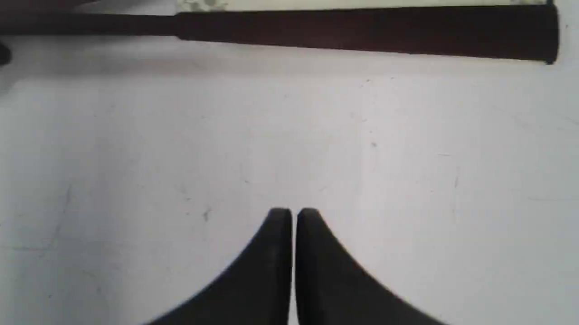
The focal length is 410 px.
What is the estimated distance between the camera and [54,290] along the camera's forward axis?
232 millimetres

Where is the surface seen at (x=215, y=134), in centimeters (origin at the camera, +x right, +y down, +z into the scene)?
(-4.3, -0.3, 22.6)

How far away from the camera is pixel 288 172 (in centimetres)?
23.0

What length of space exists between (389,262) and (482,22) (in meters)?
0.143

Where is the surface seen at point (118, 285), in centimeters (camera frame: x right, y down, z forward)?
(-9.8, 8.2, 23.3)

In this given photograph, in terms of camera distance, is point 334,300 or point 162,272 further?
point 162,272

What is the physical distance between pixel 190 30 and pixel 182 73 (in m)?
0.023

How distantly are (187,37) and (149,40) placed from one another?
2.0 cm

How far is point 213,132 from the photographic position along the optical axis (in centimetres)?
22.6

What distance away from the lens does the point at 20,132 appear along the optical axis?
8.72 inches

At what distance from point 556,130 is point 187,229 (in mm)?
215

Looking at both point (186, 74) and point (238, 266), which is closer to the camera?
point (238, 266)

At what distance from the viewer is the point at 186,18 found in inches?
8.57

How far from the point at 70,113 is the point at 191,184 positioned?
2.91 inches

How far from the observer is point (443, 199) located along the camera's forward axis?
9.30 inches

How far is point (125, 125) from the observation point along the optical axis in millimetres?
224

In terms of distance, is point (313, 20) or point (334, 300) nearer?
point (334, 300)

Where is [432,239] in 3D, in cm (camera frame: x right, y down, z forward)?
(8.0, 5.7, 23.8)

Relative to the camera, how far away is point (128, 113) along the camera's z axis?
22.3 centimetres

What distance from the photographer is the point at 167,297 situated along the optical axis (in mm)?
236

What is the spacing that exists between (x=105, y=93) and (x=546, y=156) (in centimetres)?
24.7
